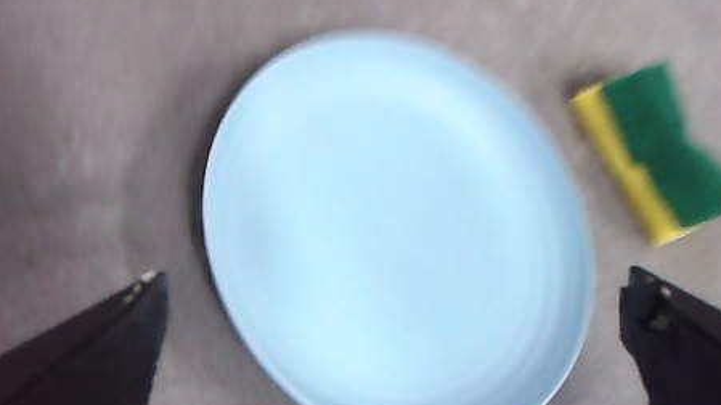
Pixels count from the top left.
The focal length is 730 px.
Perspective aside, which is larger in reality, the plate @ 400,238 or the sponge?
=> plate
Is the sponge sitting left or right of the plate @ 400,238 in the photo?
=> right
